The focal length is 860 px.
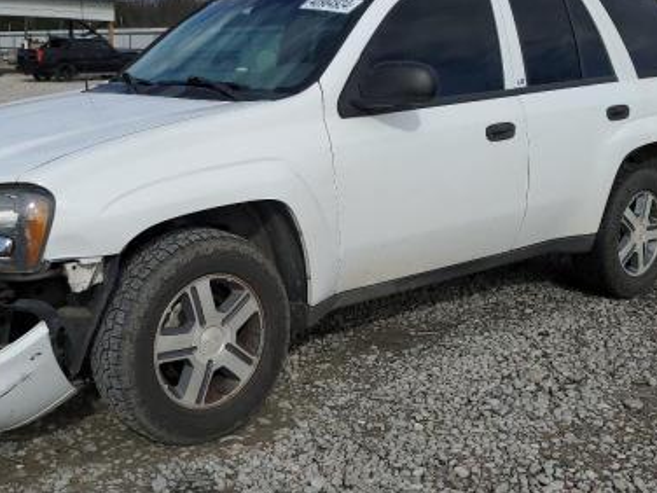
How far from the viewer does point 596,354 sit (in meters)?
4.37

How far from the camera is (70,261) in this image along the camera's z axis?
2.85 meters

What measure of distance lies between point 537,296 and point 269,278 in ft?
7.87

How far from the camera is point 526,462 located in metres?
3.30

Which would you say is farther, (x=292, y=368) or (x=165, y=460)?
(x=292, y=368)

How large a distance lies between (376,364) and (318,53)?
1.48 m

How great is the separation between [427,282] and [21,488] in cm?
202

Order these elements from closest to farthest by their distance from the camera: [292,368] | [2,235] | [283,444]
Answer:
[2,235] → [283,444] → [292,368]

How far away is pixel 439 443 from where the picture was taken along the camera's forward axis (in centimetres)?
341

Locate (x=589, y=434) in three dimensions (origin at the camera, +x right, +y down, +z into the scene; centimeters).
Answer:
(103, 74, 354)

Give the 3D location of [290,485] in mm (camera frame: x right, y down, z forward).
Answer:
(-136, 834, 3070)

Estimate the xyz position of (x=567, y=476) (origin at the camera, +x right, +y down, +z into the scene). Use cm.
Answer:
(85, 82, 322)

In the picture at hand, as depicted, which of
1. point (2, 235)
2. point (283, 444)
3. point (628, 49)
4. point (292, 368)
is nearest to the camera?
point (2, 235)

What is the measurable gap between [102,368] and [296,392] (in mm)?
1074

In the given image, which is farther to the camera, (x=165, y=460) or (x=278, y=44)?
(x=278, y=44)

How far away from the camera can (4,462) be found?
3.16 meters

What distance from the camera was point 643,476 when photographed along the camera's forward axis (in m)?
3.24

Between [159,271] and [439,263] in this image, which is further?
[439,263]

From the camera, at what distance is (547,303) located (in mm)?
5100

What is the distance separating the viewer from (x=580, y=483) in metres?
3.17

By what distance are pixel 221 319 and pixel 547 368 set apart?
1.73m

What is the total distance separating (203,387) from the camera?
10.6ft

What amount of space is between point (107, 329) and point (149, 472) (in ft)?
1.85
